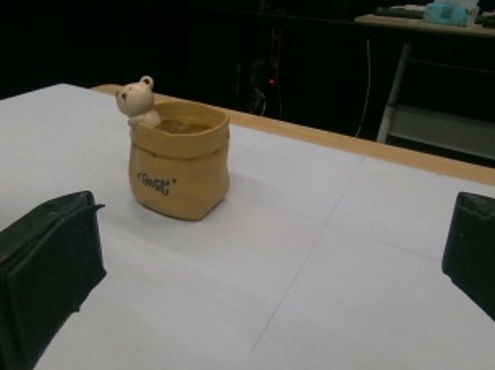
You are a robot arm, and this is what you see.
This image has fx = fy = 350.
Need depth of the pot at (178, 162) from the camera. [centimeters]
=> 26 centimeters
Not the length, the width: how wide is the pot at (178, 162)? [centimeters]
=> 8 centimeters
